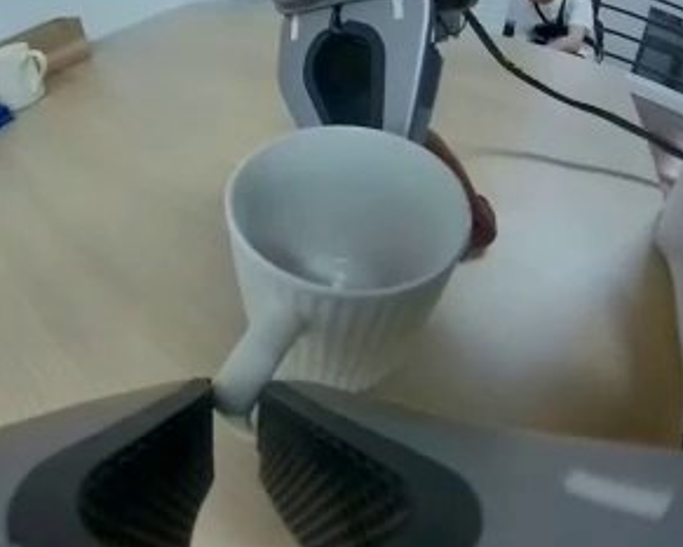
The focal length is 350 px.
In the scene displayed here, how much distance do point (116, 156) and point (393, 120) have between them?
0.872 feet

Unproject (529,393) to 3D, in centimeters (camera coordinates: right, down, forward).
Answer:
(9.9, 6.4, 19.0)

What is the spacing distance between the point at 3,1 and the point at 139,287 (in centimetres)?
73.0

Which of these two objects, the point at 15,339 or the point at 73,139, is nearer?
the point at 15,339

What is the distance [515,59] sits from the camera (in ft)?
1.62

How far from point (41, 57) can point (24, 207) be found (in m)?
0.33

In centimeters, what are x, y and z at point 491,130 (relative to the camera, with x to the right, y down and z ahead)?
(16.3, -14.0, 36.0)

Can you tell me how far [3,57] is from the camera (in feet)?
0.95

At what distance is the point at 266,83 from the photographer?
1.264 ft

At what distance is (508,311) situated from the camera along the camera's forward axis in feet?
0.73

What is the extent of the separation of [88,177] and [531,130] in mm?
459

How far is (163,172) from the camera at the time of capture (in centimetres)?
26.8

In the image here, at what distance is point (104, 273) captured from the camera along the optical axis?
0.20 metres

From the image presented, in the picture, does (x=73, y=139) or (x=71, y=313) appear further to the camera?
(x=73, y=139)

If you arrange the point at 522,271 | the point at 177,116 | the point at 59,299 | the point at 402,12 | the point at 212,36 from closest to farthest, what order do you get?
the point at 402,12 < the point at 59,299 < the point at 522,271 < the point at 177,116 < the point at 212,36

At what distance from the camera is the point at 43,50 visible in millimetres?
390

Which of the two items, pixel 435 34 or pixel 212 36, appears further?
pixel 212 36

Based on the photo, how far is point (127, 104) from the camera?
1.132 ft

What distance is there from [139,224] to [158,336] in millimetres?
98

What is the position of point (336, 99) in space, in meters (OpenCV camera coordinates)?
(0.002, -0.101, 0.196)

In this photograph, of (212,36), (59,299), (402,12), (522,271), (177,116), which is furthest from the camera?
(212,36)

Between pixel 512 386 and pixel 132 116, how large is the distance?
0.42 m

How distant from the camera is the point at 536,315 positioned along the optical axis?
0.22m
